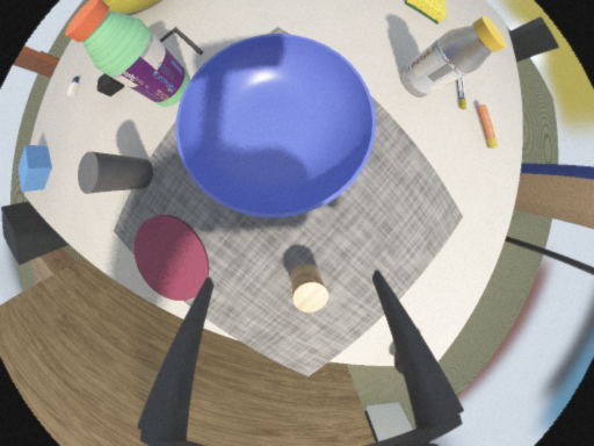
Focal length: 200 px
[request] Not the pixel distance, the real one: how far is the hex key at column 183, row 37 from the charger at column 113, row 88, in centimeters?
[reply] They're about 11 cm apart.
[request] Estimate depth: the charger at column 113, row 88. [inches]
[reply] About 5 in.
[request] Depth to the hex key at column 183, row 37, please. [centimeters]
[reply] Roughly 14 cm.
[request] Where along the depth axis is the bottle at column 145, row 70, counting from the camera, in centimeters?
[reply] 9 cm.
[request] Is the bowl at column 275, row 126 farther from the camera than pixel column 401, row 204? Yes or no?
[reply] No
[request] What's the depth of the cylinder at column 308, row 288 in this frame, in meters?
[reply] 0.16 m from the camera.
